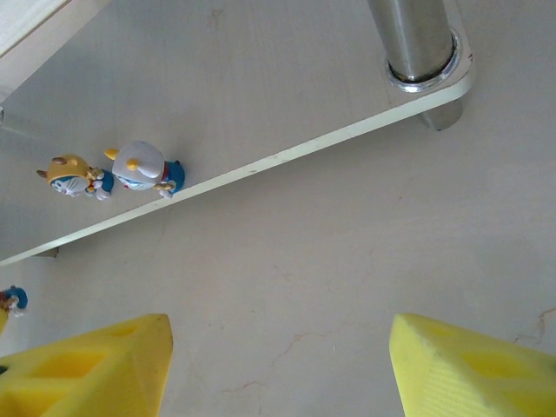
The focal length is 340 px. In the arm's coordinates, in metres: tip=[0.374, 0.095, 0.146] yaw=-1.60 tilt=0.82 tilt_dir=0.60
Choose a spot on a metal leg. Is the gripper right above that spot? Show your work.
Metal leg: pixel (413, 28)
Going straight down, the gripper lands at: (396, 296)
Error right in the image ≈ 0.035 m
Error up in the image ≈ 0.100 m
Image right, in the arm's axes = (cos(yaw), sin(yaw)) = (cos(-1.60), sin(-1.60)) = (-0.029, -1.000)
Image up, in the arm's axes = (-sin(yaw), cos(yaw)) = (1.000, -0.029)
Move = error right · image right + error up · image up = 0.035 · (-0.029, -1.000) + 0.100 · (1.000, -0.029) = (0.099, -0.038) m
New position = tip + move = (0.374, 0.095) + (0.099, -0.038) = (0.473, 0.057) m
Length of the move = √(0.099² + (-0.038)²) = 0.106 m
Lined up (within 0.02 m)? 0.106 ≥ 0.02, so no
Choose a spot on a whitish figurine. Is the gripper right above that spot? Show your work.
Whitish figurine: pixel (142, 168)
Going straight down, the gripper lands at: (396, 296)
Error right in the image ≈ -0.108 m
Error up in the image ≈ 0.069 m
Image right, in the arm's axes = (cos(yaw), sin(yaw)) = (cos(-1.60), sin(-1.60)) = (-0.029, -1.000)
Image up, in the arm's axes = (-sin(yaw), cos(yaw)) = (1.000, -0.029)
Move = error right · image right + error up · image up = -0.108 · (-0.029, -1.000) + 0.069 · (1.000, -0.029) = (0.072, 0.106) m
New position = tip + move = (0.374, 0.095) + (0.072, 0.106) = (0.446, 0.201) m
Length of the move = √(0.072² + 0.106²) = 0.128 m
Lined up (within 0.02 m)? 0.128 ≥ 0.02, so no
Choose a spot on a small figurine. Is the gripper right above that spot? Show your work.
Small figurine: pixel (70, 175)
Going straight down, the gripper lands at: (396, 296)
Error right in the image ≈ -0.193 m
Error up in the image ≈ 0.077 m
Image right, in the arm's axes = (cos(yaw), sin(yaw)) = (cos(-1.60), sin(-1.60)) = (-0.029, -1.000)
Image up, in the arm's axes = (-sin(yaw), cos(yaw)) = (1.000, -0.029)
Move = error right · image right + error up · image up = -0.193 · (-0.029, -1.000) + 0.077 · (1.000, -0.029) = (0.083, 0.191) m
New position = tip + move = (0.374, 0.095) + (0.083, 0.191) = (0.457, 0.286) m
Length of the move = √(0.083² + 0.191²) = 0.208 m
Lined up (within 0.02 m)? 0.208 ≥ 0.02, so no
